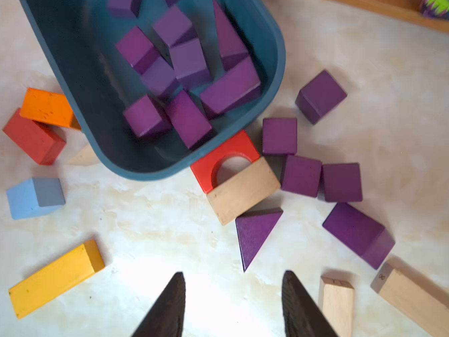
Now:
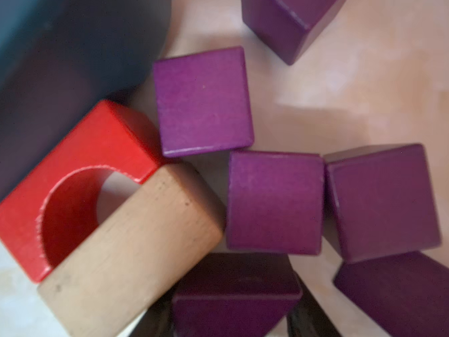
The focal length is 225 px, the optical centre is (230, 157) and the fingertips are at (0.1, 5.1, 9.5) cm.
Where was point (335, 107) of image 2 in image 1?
[331, 146]
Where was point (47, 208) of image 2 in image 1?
[214, 165]
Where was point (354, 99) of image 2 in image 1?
[340, 144]
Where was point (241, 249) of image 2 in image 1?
[286, 191]
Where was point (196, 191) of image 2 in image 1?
[273, 167]
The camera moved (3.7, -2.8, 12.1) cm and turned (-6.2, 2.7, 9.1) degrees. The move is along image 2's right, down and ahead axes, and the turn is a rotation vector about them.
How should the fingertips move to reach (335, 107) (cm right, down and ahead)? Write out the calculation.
In image 1: (331, 146)
Lens distortion: small
With the camera's turn undone = (331, 146) rotated by (6.2, -2.7, -9.1) degrees = (315, 107)
Parallax in x = 315 − 335 = -20 px
Pixels from centre = 315 − 230 = 85 px
Depth = (focal length × move right − pixels from centre × move ahead) ÷ parallax = (225 × 3.7 − 85 × 12.1) ÷ (-20) = (832.5 − 1028.5) ÷ (-20) = -196 ÷ (-20) = 9.8 cm
Right of the camera ≈ 4.6 cm
Down from the camera ≈ -2.0 cm
Offset = (right, down, depth) − fingertips = (4.6, -2.0, 9.8) − (0.1, 5.1, 9.5) = (4.5, -7.1, 0.3) cm
Would closing now pinch that exact spot? no
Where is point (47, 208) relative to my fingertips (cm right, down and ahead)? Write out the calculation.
In image 1: (214, 165)
Lens distortion: small
With the camera's turn undone = (214, 165) rotated by (6.2, -2.7, -9.1) degrees = (203, 144)
Parallax in x = 203 − 47 = 156 px
Pixels from centre = 203 − 230 = -27 px
Depth = (focal length × move right − pixels from centre × move ahead) ÷ parallax = (225 × 3.7 − (-27) × 12.1) ÷ 156 = (832.5 − (-326.7)) ÷ 156 = 1159.2 ÷ 156 = 7.4 cm
Right of the camera = (x − centre x) × depth ÷ focal length = (47 − 230) × 7.4 ÷ 225 = -6.0 cm
Down from the camera = (y − centre y) × depth ÷ focal length = (208 − 157) × 7.4 ÷ 225 = 1.7 cm
Offset = (right, down, depth) − fingertips = (-6.0, 1.7, 7.4) − (0.1, 5.1, 9.5) = (-6.1, -3.4, -2.1) cm
Would closing now pinch that exact spot? no
